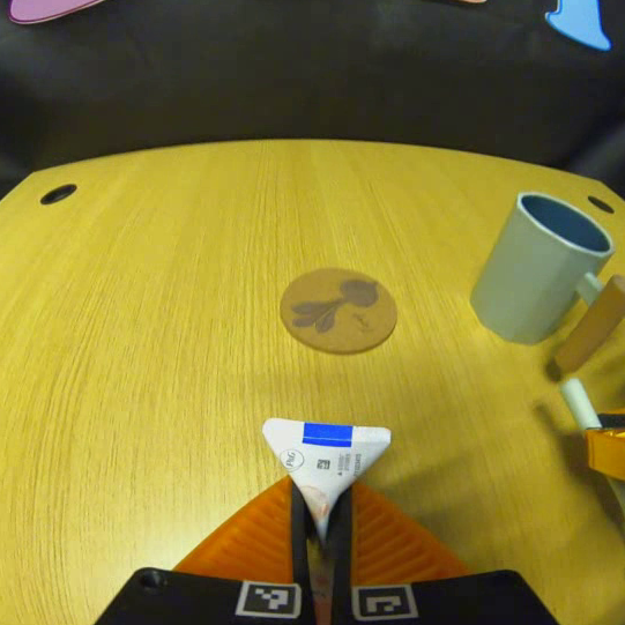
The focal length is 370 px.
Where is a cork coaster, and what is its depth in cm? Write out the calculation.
Position in the image: (339, 310)
Opposite edges: (280, 311), (396, 311)
Span in pixels = 396 − 280 = 116 px
True span ≈ 8.7 cm
Depth = focal length × true span / span in pixels = 370 × 8.7 / 116 = 27.7 cm
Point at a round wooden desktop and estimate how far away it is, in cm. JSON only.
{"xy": [76, 374], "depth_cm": 21.5}
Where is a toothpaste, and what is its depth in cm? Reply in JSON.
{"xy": [326, 454], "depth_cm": 12.9}
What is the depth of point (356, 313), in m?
0.27
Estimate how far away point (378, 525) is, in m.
0.11
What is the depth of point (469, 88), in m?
0.43
